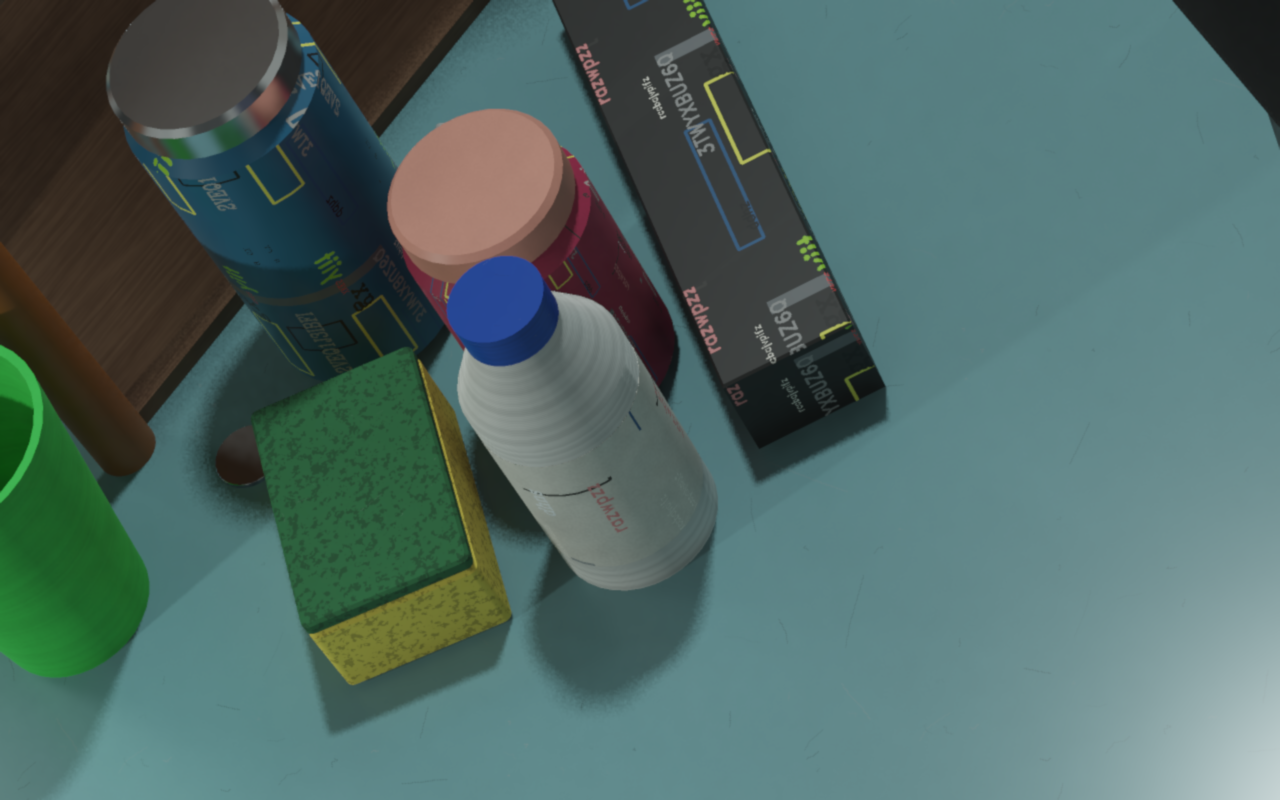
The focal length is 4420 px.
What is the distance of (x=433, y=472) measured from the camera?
4.471 ft

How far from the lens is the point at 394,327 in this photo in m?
1.420

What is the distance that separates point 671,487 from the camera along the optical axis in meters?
1.338

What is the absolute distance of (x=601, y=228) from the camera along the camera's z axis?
134.7 cm

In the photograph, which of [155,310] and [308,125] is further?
[155,310]

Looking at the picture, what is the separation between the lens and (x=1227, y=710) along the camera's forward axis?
1.272 m

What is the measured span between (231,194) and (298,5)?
19.7cm

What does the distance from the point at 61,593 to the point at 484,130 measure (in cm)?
19.8

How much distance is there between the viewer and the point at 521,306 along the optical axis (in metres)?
1.274

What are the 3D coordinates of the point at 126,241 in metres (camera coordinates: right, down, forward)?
(-0.175, -0.054, 1.502)

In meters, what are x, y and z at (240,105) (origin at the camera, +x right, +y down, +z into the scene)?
(-0.120, -0.089, 1.328)

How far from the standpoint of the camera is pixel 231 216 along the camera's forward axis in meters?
1.360

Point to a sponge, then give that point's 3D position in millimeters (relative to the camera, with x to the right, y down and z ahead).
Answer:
(379, 517), at (-80, 36, 1361)

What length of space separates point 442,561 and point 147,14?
19.2 cm

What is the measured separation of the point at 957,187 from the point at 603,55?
0.125 m

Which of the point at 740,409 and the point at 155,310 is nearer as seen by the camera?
the point at 740,409

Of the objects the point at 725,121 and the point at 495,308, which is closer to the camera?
the point at 495,308

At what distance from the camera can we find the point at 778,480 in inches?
53.83

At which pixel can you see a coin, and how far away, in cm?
(240, 459), 144.1 cm
